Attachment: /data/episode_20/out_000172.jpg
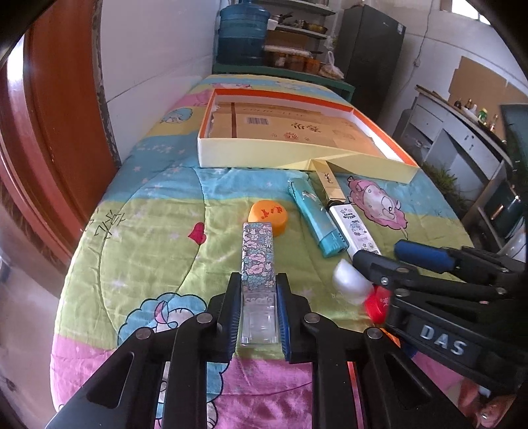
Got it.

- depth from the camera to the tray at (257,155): 7.7 inches.
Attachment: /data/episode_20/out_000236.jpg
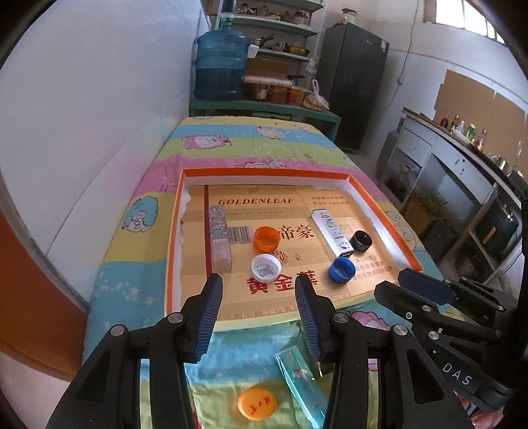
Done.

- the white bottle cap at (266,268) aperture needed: 1.2 inches.
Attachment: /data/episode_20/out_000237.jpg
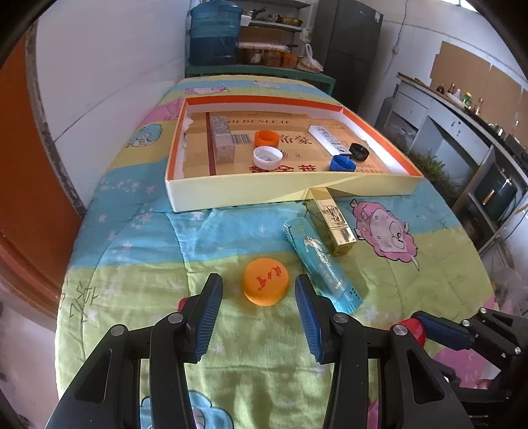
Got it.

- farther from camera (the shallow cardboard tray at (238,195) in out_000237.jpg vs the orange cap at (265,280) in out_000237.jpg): The shallow cardboard tray.
